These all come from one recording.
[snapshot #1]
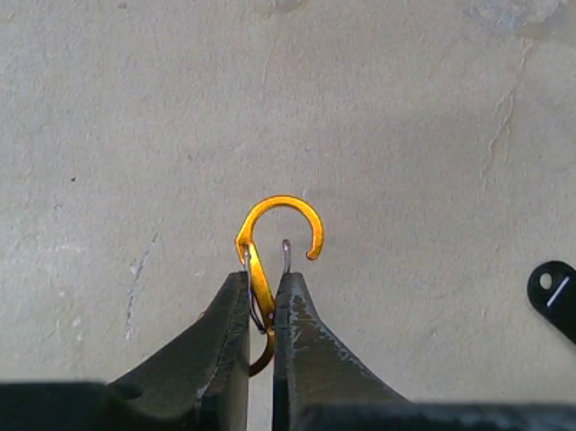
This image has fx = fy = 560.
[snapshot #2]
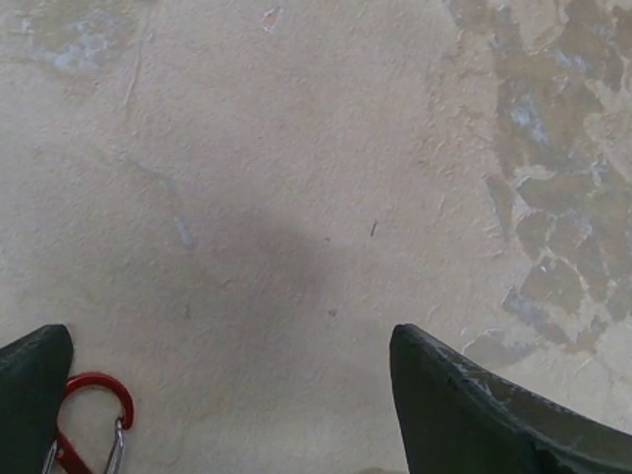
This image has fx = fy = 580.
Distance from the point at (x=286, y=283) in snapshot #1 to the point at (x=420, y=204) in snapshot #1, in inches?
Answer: 3.6 in
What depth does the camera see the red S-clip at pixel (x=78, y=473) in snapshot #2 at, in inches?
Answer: 5.7 in
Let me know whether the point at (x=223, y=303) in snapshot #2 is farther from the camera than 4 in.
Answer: Yes
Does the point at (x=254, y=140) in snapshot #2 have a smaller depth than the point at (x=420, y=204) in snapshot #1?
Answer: Yes
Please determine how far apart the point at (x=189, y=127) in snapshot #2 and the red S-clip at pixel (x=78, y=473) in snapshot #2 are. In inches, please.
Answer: 3.9 in
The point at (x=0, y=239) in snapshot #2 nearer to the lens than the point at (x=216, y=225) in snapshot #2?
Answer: Yes
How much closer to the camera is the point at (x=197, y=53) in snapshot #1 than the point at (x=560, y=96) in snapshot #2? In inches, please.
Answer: 1.6 in
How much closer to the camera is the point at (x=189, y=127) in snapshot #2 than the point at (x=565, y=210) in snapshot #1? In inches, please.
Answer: 1.9 in
